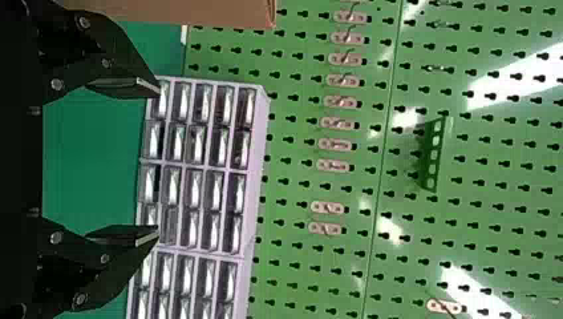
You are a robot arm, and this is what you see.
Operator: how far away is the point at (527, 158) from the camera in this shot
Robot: around 76.8 centimeters
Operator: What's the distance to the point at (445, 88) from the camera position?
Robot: around 78.1 centimeters
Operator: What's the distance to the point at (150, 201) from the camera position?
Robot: around 63.7 centimeters
